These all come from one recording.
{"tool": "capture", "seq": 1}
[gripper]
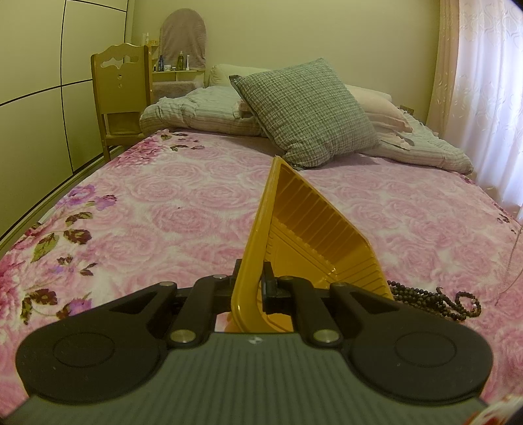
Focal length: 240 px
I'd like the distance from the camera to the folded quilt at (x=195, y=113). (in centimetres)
87.2 cm
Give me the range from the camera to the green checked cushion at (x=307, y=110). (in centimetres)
69.6 cm
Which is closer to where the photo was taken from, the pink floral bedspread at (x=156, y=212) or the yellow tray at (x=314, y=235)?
The yellow tray
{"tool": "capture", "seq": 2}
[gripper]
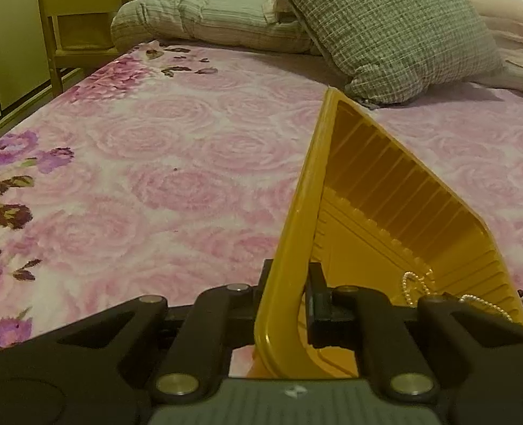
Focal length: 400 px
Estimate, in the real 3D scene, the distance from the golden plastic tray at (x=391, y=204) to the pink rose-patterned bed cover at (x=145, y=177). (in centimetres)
26.8 cm
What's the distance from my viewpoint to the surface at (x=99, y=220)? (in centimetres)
37.3 cm
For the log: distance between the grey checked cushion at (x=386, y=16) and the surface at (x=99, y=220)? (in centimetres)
59.8 cm
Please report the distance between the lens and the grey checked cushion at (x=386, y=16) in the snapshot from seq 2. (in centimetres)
64.3 cm
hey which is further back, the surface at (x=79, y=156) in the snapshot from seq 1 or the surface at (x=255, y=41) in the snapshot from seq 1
The surface at (x=255, y=41) in the snapshot from seq 1
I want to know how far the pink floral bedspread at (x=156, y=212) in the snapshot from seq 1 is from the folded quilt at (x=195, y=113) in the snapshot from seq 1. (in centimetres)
59.3 cm
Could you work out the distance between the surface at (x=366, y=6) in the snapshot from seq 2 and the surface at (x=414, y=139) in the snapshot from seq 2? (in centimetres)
28.3 cm
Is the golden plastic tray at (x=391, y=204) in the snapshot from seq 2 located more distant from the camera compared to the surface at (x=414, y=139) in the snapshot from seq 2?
No
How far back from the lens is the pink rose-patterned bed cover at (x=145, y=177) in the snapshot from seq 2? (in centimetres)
44.0 cm
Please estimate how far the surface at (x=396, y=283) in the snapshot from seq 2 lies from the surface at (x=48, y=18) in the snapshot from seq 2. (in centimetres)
143.4 cm
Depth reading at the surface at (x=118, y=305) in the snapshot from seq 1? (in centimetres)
6.9 cm
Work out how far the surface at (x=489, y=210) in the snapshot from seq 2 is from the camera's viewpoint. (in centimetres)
43.3 cm
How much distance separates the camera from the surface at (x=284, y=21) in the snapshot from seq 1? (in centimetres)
155.4 cm
